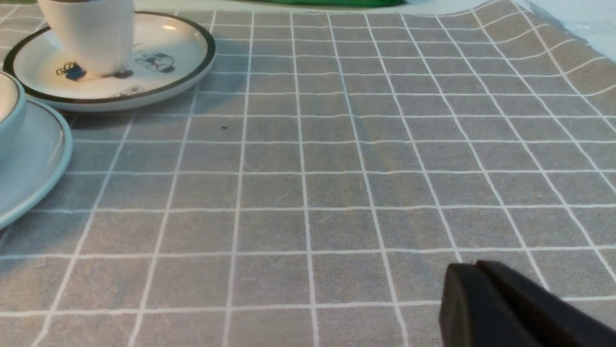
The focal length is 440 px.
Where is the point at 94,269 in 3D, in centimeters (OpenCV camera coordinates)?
(-13.4, 5.3, 26.6)

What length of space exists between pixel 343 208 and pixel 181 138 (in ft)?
0.492

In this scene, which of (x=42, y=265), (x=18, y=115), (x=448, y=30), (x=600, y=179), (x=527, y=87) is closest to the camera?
(x=42, y=265)

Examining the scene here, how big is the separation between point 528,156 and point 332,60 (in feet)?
0.717

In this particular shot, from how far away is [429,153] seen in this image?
36.2cm

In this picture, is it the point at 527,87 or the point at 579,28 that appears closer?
the point at 527,87

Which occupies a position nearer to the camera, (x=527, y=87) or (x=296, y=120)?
(x=296, y=120)

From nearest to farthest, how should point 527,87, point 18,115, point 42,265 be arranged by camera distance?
point 42,265
point 18,115
point 527,87

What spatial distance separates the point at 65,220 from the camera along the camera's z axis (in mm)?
292

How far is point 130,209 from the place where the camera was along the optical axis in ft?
0.988

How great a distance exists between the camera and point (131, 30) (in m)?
0.411

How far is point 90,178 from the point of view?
1.055 feet

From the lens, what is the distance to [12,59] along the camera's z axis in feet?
1.314

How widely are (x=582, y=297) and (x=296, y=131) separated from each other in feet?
0.780

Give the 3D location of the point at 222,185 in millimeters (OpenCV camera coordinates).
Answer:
(-69, 3, 323)

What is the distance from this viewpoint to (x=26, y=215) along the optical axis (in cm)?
29.3

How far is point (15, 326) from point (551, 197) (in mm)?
360

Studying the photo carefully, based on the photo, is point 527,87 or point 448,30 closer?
point 527,87

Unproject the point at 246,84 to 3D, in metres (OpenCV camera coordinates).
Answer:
(-0.068, -0.095, 0.427)

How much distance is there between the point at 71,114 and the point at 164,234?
0.172 m

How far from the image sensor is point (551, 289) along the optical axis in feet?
0.893

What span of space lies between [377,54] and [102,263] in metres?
0.348

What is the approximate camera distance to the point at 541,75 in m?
0.464
